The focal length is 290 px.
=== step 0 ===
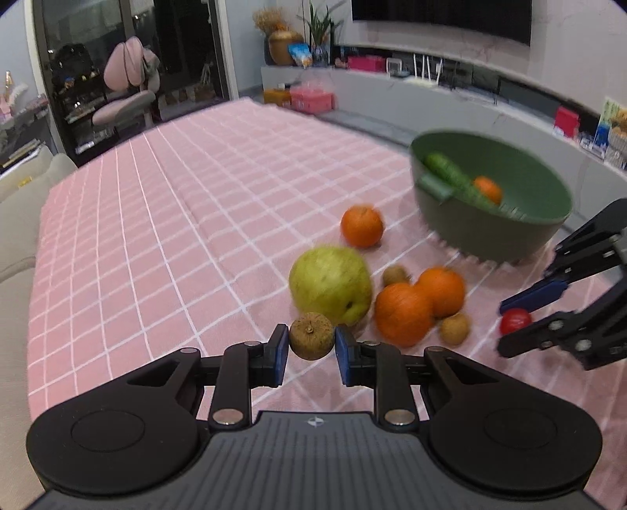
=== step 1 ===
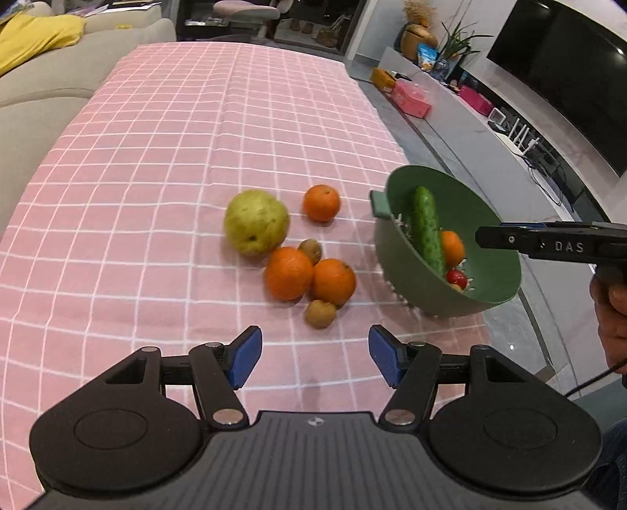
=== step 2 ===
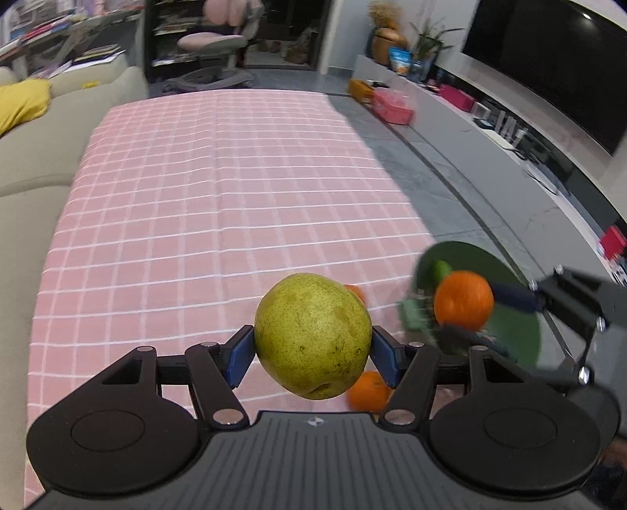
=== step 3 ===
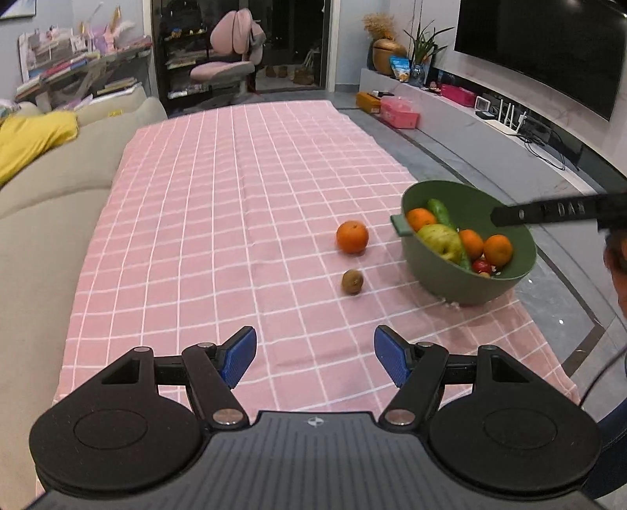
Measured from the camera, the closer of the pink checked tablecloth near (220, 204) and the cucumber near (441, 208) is the cucumber.
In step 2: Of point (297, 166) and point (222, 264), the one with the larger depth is point (297, 166).
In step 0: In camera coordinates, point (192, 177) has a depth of 44.7cm.
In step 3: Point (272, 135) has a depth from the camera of 68.4cm.
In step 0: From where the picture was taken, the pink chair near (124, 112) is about 142.4cm away.
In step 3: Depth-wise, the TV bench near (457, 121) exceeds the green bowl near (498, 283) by 131.2cm.
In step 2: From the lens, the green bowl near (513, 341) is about 31.7cm away.
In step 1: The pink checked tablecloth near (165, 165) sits 33.1cm from the camera.
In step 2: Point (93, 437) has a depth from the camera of 4.2cm.
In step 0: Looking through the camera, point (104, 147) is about 183.4cm away.
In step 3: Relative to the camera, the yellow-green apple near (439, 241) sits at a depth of 29.7cm.
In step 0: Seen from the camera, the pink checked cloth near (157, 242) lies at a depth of 33.3cm.
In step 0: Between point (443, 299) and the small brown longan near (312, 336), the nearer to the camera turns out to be the small brown longan near (312, 336).
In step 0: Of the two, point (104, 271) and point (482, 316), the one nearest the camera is point (482, 316).
